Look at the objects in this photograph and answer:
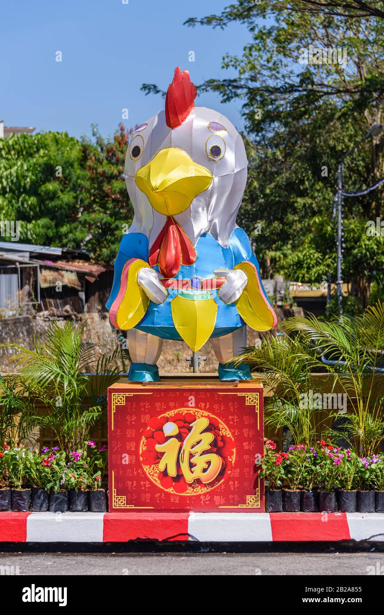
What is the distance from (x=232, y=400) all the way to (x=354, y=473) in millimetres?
1040

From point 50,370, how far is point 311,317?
2.19 metres

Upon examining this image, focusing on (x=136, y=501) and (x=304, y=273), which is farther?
(x=304, y=273)

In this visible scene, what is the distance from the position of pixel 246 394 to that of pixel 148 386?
0.74m

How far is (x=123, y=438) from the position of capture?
5.05 metres

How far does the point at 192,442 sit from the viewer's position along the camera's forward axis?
5.05 meters

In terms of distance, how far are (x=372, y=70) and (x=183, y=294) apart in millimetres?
14538

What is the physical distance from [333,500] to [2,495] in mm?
2456

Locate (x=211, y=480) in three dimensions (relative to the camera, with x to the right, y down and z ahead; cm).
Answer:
(15, 129, 504)

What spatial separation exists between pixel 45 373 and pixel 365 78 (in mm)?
10437

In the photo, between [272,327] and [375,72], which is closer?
[272,327]

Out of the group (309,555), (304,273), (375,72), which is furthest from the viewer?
(304,273)

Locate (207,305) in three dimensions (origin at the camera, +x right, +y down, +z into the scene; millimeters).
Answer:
(113, -12, 5047)

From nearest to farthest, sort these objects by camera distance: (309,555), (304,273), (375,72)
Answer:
(309,555), (375,72), (304,273)

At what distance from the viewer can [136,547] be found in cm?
482

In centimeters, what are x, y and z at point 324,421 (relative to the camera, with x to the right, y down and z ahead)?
(114, 99, 584)

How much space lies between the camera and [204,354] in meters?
19.5

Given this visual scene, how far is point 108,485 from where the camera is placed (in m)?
5.19

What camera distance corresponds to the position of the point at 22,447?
5.30m

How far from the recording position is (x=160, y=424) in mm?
5059

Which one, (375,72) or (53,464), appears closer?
(53,464)

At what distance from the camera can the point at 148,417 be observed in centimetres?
506

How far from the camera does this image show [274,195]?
18.3m
